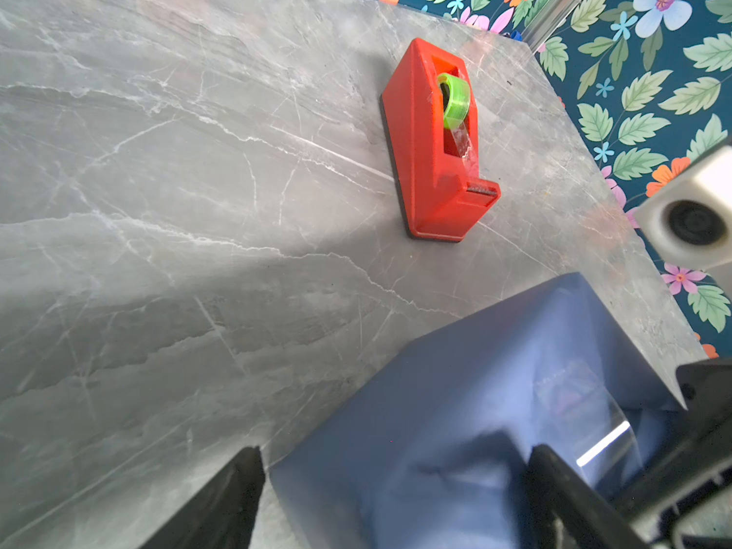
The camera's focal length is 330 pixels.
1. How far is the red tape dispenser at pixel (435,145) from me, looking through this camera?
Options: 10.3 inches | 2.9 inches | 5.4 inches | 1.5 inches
10.3 inches
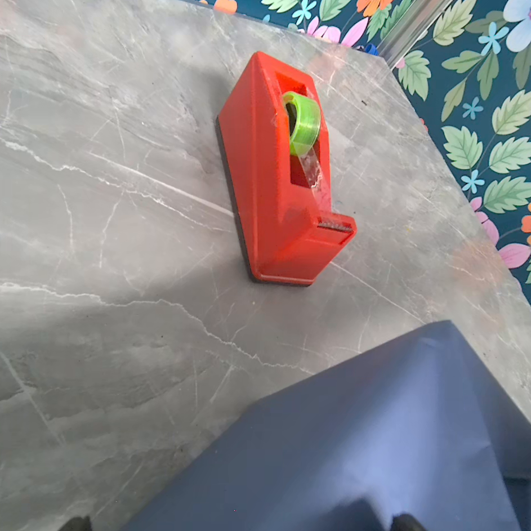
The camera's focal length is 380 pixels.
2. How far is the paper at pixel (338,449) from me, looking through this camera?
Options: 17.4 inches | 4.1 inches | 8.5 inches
4.1 inches
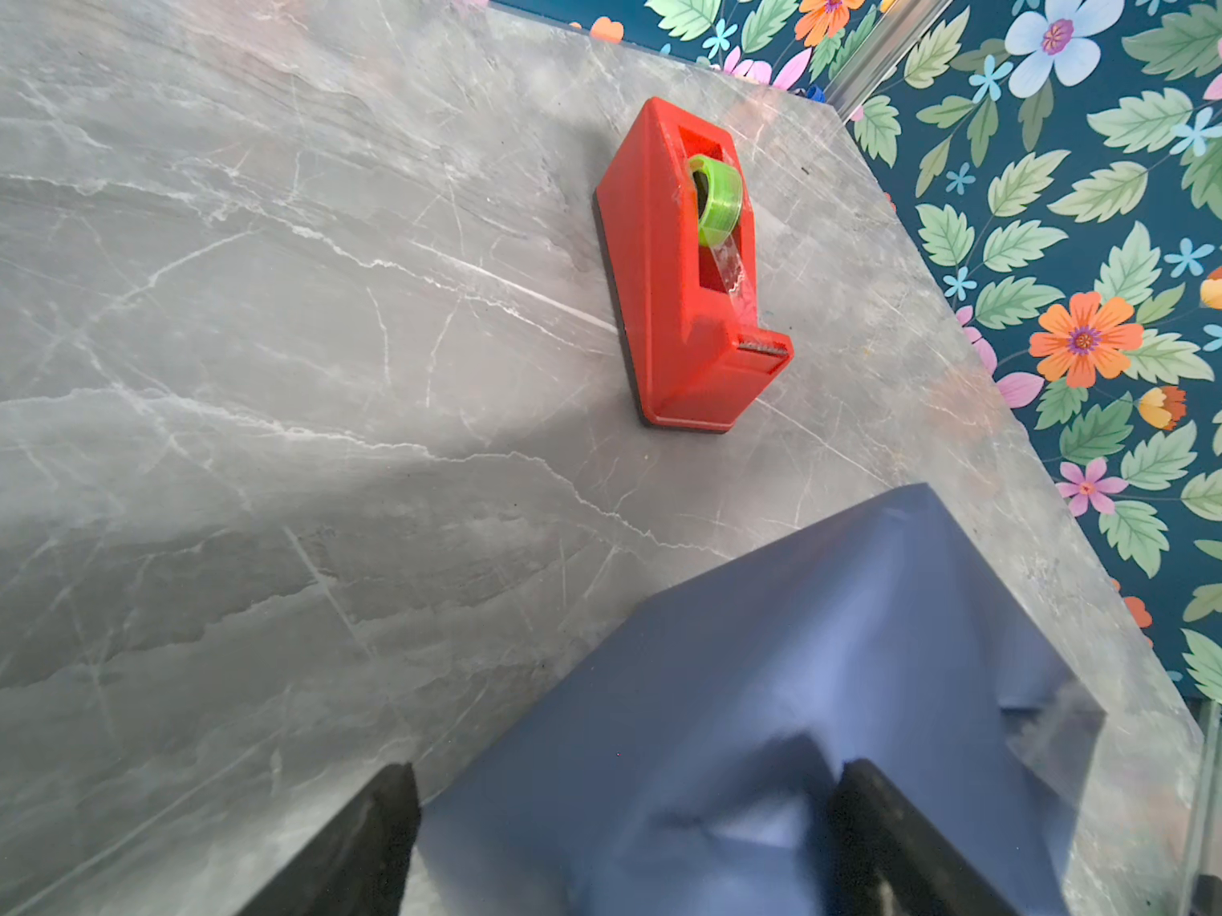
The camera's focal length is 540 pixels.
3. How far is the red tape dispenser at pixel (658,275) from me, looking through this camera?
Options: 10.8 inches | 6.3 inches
10.8 inches
